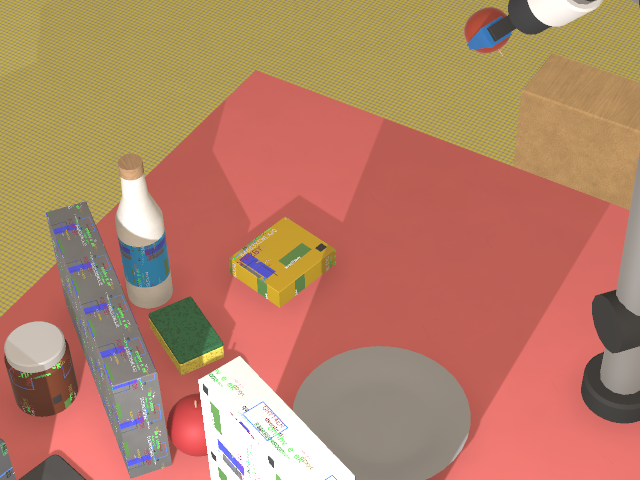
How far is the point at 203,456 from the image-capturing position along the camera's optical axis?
5.300 ft

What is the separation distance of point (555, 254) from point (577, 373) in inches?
8.18

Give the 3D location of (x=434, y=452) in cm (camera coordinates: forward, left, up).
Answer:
(160.0, -13.5, -25.0)

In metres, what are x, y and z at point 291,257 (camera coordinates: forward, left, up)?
(1.804, 0.038, -0.023)

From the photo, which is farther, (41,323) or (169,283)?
(169,283)

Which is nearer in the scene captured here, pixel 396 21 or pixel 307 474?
pixel 307 474

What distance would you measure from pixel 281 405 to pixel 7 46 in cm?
267.9

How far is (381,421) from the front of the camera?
5.389ft

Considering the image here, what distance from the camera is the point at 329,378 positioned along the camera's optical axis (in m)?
1.680

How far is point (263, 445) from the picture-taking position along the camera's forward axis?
4.202 ft

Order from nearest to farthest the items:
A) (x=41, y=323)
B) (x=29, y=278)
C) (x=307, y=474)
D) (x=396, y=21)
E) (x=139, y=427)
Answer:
(x=307, y=474) < (x=139, y=427) < (x=41, y=323) < (x=29, y=278) < (x=396, y=21)

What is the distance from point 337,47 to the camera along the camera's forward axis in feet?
12.252

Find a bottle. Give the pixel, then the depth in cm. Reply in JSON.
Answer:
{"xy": [142, 238], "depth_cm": 169.4}

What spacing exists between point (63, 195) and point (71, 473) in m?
1.813

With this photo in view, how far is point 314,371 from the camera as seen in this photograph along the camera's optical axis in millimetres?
1681

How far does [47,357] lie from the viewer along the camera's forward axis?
1599mm

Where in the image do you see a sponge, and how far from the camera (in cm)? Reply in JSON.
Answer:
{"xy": [186, 335], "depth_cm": 171.3}

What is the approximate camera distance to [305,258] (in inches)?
70.96

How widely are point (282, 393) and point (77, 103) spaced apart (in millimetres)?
2067
